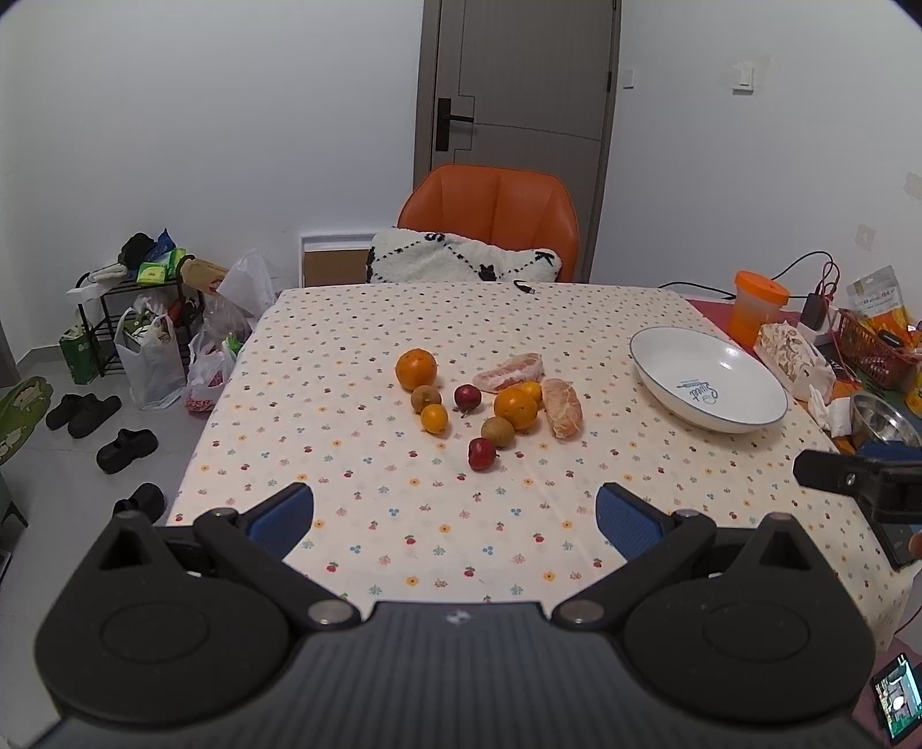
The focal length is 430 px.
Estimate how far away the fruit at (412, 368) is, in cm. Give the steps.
Real size ≈ 4.0 cm
Endpoints: (396, 375), (435, 361)
Size in the image = √((435 − 396)² + (375 − 361)²) = 41 px
Distance = focal length × real size / size in the image = 430 × 4.0 / 41 = 42.0 cm
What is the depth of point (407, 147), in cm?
156.9
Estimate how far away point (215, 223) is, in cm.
156.0
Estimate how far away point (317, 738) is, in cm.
3.4
